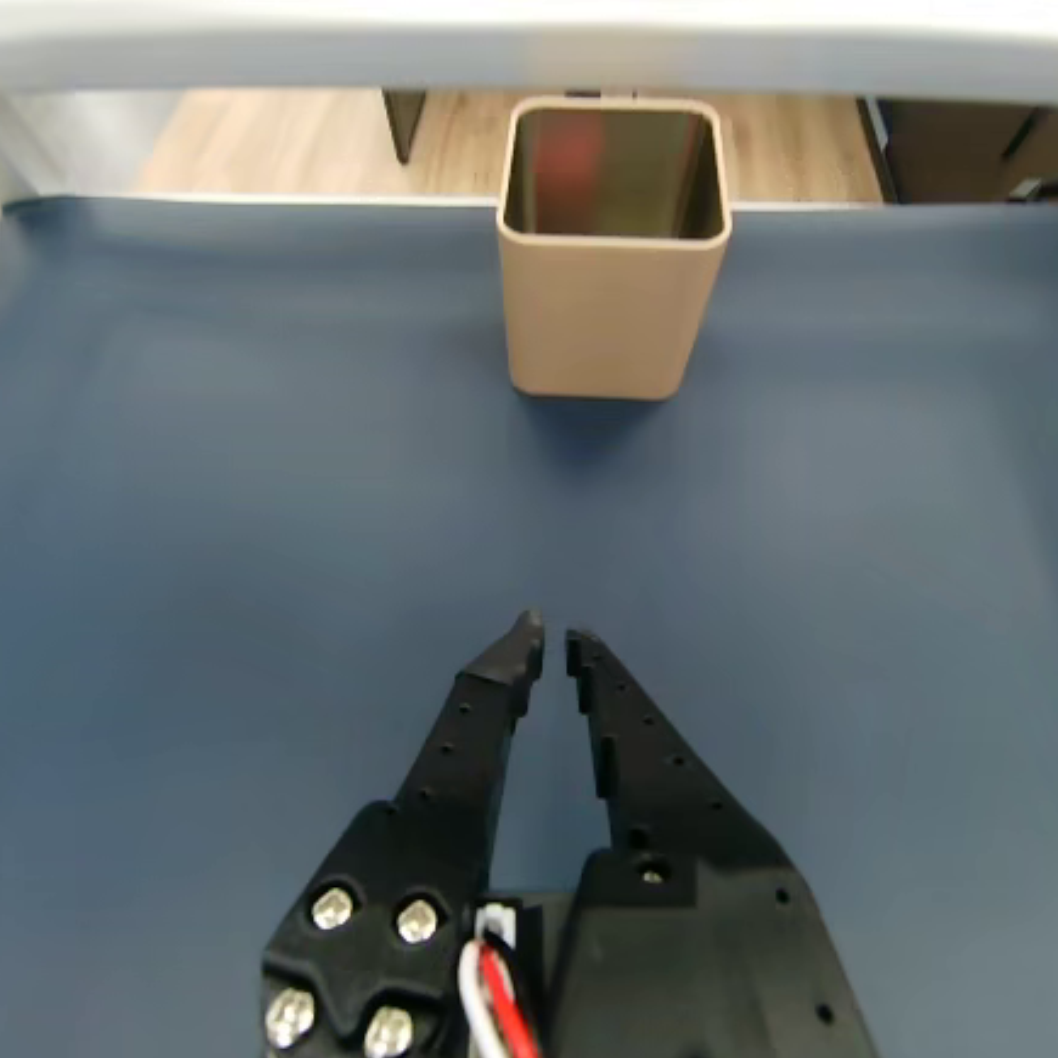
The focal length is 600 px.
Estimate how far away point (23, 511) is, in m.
0.237
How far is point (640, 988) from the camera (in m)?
0.070
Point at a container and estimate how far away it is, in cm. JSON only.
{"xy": [616, 217], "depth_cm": 24.5}
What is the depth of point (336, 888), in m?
0.082
